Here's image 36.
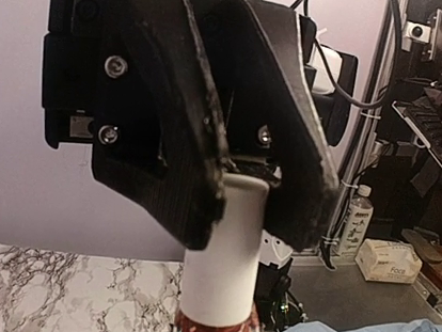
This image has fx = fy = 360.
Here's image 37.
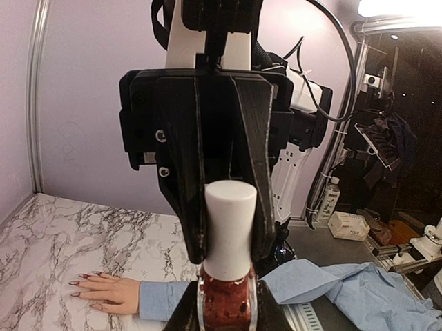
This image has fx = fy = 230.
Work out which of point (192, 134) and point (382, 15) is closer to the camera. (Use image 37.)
Point (192, 134).
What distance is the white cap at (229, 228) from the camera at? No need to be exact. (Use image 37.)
7cm.
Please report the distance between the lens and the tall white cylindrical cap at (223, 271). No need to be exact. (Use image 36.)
7cm.
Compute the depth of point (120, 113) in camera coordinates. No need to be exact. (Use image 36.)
10cm.
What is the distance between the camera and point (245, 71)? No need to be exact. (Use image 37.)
12cm.
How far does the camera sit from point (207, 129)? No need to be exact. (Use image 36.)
7cm.
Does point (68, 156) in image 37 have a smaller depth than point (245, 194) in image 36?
No.
